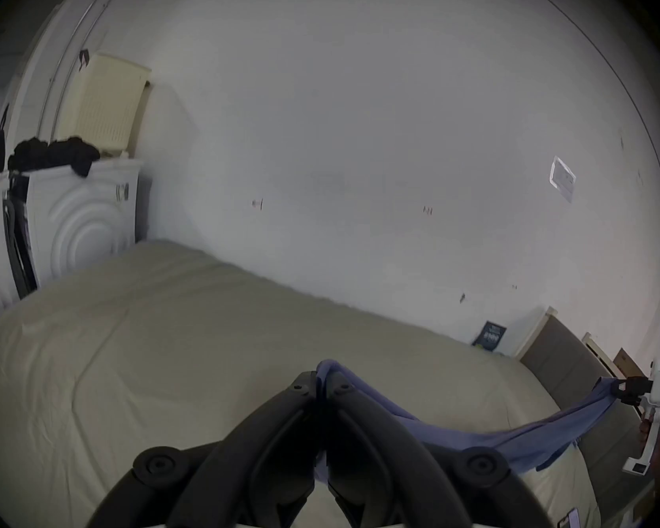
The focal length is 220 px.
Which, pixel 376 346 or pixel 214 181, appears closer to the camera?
pixel 376 346

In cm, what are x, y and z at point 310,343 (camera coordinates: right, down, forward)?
(-5.4, 22.0, 59.5)

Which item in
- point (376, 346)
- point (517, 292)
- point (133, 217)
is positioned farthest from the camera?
point (517, 292)

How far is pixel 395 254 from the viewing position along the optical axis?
0.87 meters

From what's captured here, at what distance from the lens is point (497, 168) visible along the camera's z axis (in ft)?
2.34

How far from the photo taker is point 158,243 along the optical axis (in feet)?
2.52

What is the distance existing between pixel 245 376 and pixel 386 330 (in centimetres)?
54.0

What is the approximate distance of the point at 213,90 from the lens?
70.3 cm

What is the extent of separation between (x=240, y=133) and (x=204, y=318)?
0.72 metres

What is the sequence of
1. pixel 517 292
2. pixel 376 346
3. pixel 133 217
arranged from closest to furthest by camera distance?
1. pixel 376 346
2. pixel 133 217
3. pixel 517 292

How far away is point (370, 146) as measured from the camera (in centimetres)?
75.3

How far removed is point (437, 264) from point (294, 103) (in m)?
0.86

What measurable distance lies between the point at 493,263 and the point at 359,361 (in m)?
0.76

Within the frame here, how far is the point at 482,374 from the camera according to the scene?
680 mm

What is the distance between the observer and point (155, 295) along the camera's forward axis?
0.51 m

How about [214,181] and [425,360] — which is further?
[214,181]

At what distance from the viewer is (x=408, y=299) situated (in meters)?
0.93

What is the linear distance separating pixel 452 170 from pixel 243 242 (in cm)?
90.1

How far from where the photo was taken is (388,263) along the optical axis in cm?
88.6

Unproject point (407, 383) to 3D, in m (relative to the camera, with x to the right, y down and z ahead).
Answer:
(0.223, 0.333, 0.551)

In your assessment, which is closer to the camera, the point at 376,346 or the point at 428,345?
the point at 376,346

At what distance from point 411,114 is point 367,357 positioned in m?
0.86

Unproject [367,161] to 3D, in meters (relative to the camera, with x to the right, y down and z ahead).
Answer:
(0.140, -0.381, 0.772)
